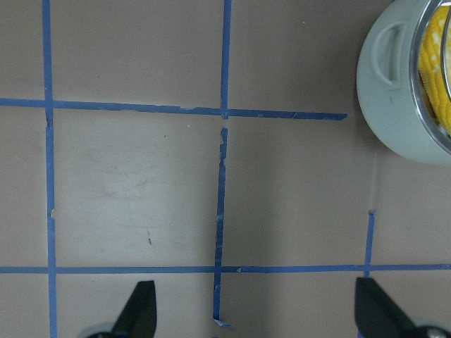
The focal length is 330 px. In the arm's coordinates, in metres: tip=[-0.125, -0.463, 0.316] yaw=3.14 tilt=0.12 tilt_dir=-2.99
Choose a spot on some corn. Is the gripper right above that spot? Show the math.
Corn: pixel (430, 67)
Spot straight below the gripper: (212, 189)
Offset right in the picture ≈ 0.271 m
Offset up in the picture ≈ 0.156 m
Picture right, in the arm's axes = (cos(yaw), sin(yaw)) = (cos(3.14), sin(3.14)) = (-1.000, 0.002)
Picture up, in the arm's axes = (-sin(yaw), cos(yaw)) = (-0.002, -1.000)
Move = offset right × picture right + offset up × picture up = 0.271 × (-1.000, 0.002) + 0.156 × (-0.002, -1.000) = (-0.271, -0.155) m
New position = tip + move = (-0.125, -0.463) + (-0.271, -0.155) = (-0.396, -0.618) m
Length of the move = √((-0.271)² + (-0.155)²) = 0.312 m
Lined up (within 0.02 m)? 0.312 ≥ 0.02, so no
